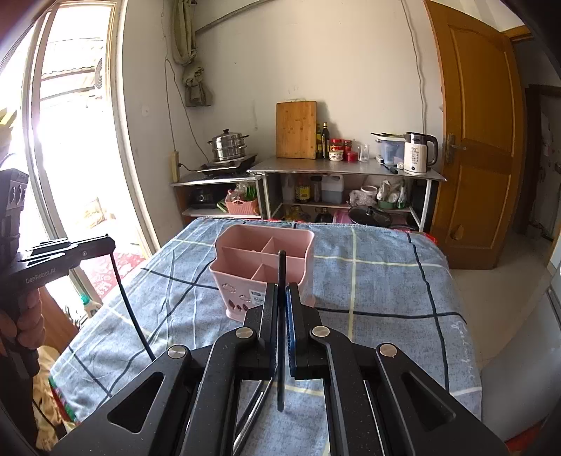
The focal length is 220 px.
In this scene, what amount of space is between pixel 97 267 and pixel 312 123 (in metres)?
2.515

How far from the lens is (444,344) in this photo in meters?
0.236

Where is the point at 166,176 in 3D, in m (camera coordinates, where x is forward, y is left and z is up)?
(1.399, 0.829, 0.436)

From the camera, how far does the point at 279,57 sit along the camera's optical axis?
4.020ft

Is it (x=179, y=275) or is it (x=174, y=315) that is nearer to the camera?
(x=174, y=315)

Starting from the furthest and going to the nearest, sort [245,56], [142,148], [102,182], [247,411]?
[102,182]
[245,56]
[142,148]
[247,411]

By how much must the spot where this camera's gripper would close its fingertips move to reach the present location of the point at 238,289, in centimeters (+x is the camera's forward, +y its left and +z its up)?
(18.4, 6.2, -4.5)

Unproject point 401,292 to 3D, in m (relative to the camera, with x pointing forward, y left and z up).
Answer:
(0.358, -0.235, -0.108)

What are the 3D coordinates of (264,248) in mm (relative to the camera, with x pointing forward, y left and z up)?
(334, 22, -19)

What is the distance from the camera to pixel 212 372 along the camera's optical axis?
57 mm

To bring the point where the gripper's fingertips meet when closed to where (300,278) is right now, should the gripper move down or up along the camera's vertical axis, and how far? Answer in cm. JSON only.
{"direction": "down", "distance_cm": 2.6}

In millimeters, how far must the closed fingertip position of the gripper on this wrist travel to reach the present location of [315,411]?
206

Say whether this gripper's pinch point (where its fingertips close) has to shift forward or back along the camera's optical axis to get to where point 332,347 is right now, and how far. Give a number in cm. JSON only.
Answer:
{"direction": "back", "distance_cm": 6.1}

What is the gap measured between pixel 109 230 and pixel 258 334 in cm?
361.5

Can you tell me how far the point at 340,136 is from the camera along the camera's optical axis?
1.429 meters

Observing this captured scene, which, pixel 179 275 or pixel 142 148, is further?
pixel 142 148

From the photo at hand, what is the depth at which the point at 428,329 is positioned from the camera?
273 millimetres

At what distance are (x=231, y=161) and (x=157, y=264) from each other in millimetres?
971

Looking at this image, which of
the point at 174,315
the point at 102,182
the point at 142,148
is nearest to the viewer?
the point at 174,315

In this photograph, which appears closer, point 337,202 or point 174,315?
point 174,315

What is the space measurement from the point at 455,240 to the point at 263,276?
1551 millimetres

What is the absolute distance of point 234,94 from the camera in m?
1.462

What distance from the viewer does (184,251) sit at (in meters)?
0.569

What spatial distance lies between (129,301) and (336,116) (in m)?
1.601

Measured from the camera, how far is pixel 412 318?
30.6 centimetres

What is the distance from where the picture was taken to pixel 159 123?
4.000 feet

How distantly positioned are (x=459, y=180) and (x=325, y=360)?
1508 millimetres
